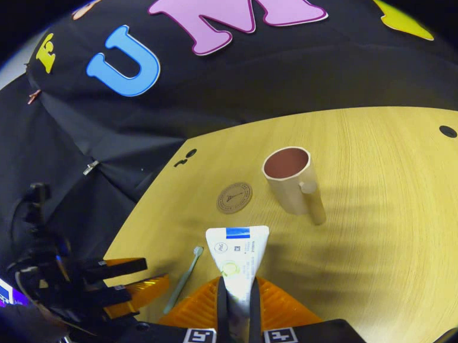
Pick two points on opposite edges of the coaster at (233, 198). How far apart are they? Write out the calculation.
Physical size ≈ 9.5 cm
Edges: (218, 209), (251, 187)
Size in pixels = √((251 − 218)² + (209 − 187)²) = 40 px
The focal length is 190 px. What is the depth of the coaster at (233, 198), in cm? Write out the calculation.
Depth = focal length × physical size ÷ size in pixels = 190 × 9.5 ÷ 40 = 45.1 cm
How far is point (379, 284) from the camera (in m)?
0.167
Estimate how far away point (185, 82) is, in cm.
49.8
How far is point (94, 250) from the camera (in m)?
0.878
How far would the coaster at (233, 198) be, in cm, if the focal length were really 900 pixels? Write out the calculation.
Depth = focal length × physical size ÷ size in pixels = 900 × 9.5 ÷ 40 = 213.8 cm
